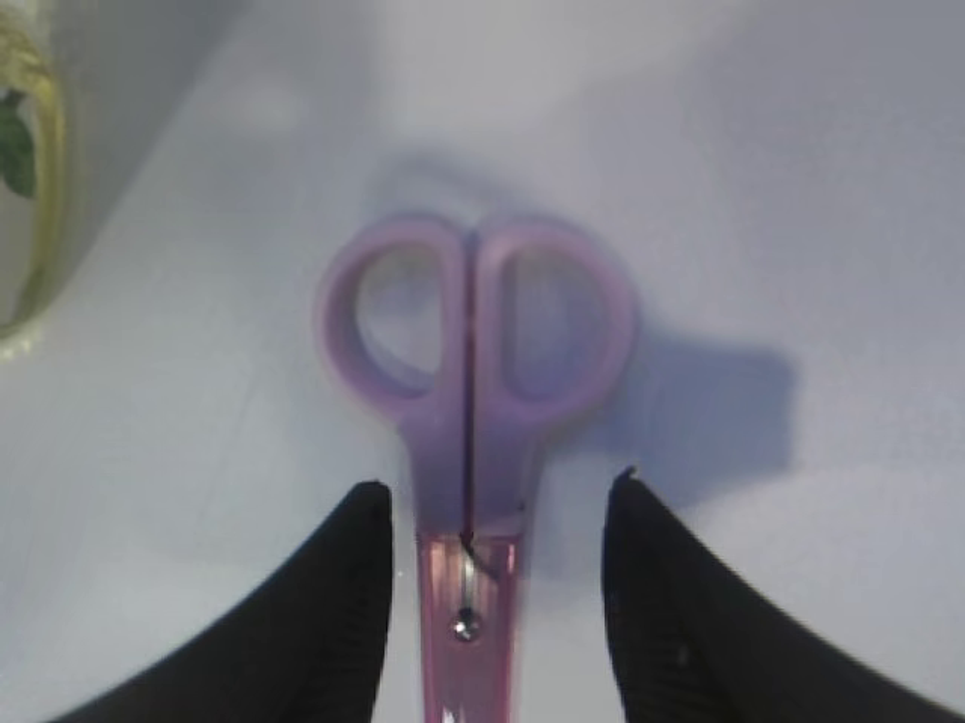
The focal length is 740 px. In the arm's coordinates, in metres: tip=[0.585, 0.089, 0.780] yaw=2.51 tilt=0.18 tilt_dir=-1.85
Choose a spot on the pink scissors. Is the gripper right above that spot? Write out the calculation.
Pink scissors: at (472, 384)
Spot straight below the gripper: (500, 503)
Gap right in the picture ≈ -0.005 m
Gap up in the picture ≈ 0.021 m
Picture right, in the arm's axes = (cos(yaw), sin(yaw)) = (cos(2.51), sin(2.51)) = (-0.807, 0.590)
Picture up, in the arm's axes = (-sin(yaw), cos(yaw)) = (-0.590, -0.807)
Move = gap right × picture right + gap up × picture up = -0.005 × (-0.807, 0.590) + 0.021 × (-0.590, -0.807) = (-0.008, -0.020) m
New position = tip + move = (0.585, 0.089) + (-0.008, -0.020) = (0.577, 0.069) m
Length of the move = √((-0.008)² + (-0.020)²) = 0.022 m
Lined up (within 0.02 m)? 0.022 ≥ 0.02, so no
